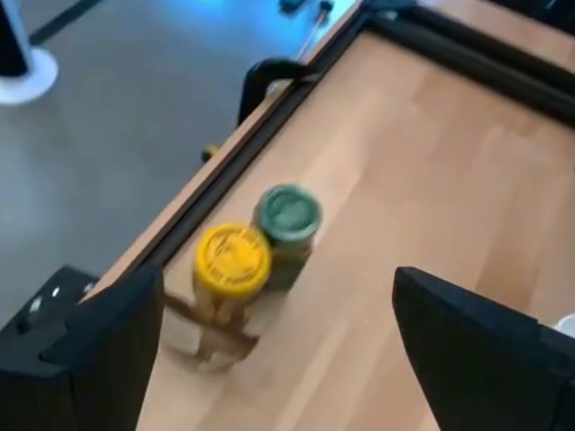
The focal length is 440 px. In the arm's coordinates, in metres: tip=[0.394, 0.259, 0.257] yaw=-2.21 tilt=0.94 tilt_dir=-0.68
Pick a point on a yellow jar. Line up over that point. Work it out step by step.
Yellow jar: at (234, 260)
Going straight down, the gripper lands at: (225, 428)
Error right in the image ≈ 0.001 m
Error up in the image ≈ 0.081 m
Image right, in the arm's axes = (cos(yaw), sin(yaw)) = (cos(-2.21), sin(-2.21)) = (-0.597, -0.803)
Image up, in the arm's axes = (-sin(yaw), cos(yaw)) = (0.803, -0.597)
Move = error right × image right + error up × image up = 0.001 × (-0.597, -0.803) + 0.081 × (0.803, -0.597) = (0.064, -0.049) m
Target = tip + move = (0.394, 0.259) + (0.064, -0.049) = (0.458, 0.210) m
Distance to move = √(0.064² + (-0.049)²) = 0.081 m
Already lined up (within 0.02 m)? 0.081 ≥ 0.02, so no
